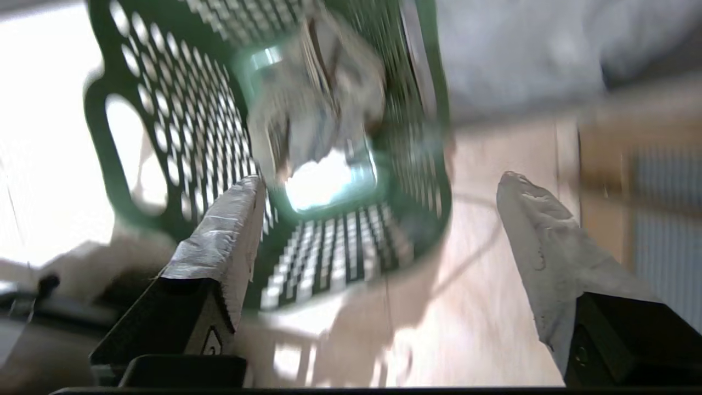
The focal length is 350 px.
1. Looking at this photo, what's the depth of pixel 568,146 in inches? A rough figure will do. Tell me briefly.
It's roughly 25 inches from the lens.
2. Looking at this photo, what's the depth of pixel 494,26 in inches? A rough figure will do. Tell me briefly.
It's roughly 18 inches from the lens.
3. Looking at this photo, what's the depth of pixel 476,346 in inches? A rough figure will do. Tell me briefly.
It's roughly 27 inches from the lens.
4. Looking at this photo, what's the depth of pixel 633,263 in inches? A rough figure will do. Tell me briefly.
It's roughly 22 inches from the lens.
